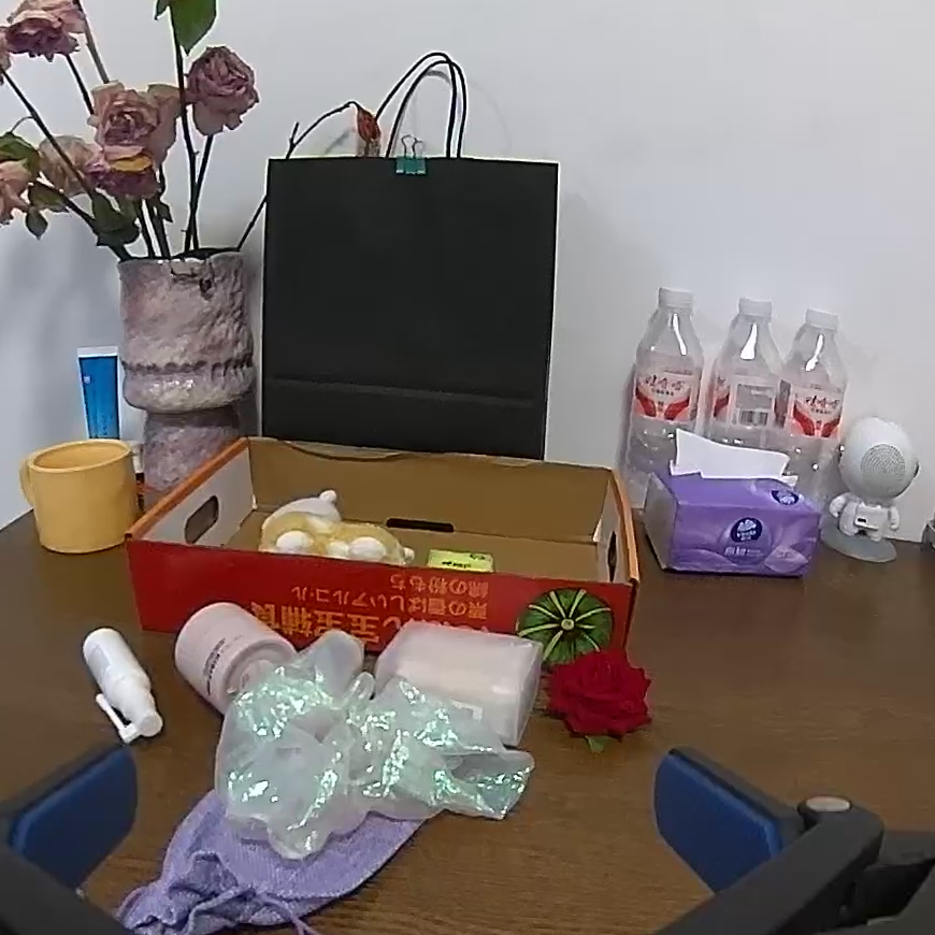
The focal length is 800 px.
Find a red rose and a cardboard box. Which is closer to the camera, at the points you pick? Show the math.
Red rose: pixel (598, 692), depth ≈ 43.5 cm
Cardboard box: pixel (556, 532), depth ≈ 68.3 cm
Depths: 43.5 < 68.3
Answer: red rose
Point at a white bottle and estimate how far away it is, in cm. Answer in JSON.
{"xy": [669, 358], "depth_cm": 68.5}
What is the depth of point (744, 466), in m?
0.652
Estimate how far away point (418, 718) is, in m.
0.377
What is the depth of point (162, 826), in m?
0.362
